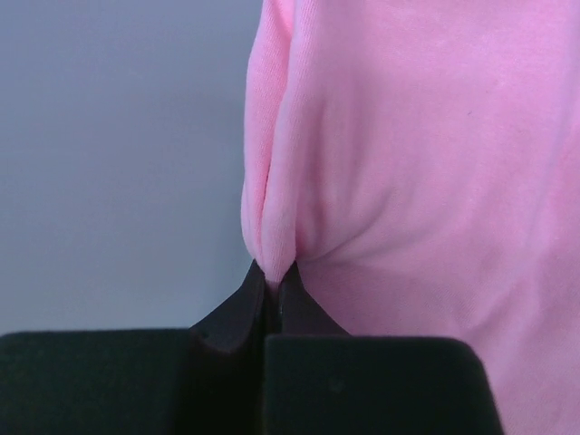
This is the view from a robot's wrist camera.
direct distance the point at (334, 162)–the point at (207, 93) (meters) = 0.109
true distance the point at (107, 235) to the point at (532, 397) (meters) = 0.221
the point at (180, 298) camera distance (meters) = 0.239
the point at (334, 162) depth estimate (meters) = 0.145
